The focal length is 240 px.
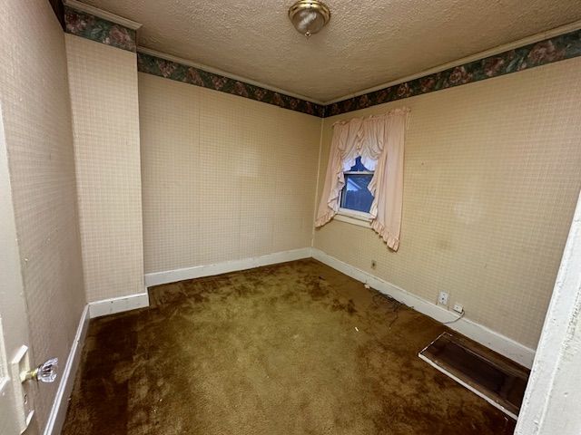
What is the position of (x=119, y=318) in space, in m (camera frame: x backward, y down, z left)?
(-2.04, 0.84, 1.42)

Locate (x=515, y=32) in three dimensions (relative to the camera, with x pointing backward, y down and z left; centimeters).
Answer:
(-166, -126, -152)

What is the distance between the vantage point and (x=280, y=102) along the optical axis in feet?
10.2

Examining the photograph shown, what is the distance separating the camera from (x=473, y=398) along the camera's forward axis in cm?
148

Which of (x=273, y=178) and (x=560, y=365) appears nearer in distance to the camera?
(x=560, y=365)

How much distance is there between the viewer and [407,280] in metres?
2.53

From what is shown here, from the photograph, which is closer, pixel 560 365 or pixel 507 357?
pixel 560 365

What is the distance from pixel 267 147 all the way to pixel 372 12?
182cm

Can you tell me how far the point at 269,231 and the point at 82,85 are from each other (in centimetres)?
230

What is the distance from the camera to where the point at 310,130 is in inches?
136

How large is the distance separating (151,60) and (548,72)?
3.17 meters

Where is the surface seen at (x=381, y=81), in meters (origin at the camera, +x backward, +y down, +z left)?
(-2.58, -1.44, -0.96)

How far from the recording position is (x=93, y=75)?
1.82m

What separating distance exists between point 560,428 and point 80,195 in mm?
2579

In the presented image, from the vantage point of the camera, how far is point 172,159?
254 centimetres

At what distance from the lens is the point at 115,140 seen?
195 cm

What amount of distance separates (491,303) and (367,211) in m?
1.47

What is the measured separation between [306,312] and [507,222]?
1777 millimetres

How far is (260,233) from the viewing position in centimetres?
329

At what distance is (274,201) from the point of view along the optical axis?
10.9 feet

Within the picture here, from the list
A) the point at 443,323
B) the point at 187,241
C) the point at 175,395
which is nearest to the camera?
the point at 175,395

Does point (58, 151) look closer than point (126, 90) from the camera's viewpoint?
Yes

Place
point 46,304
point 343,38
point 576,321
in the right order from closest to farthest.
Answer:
1. point 576,321
2. point 46,304
3. point 343,38
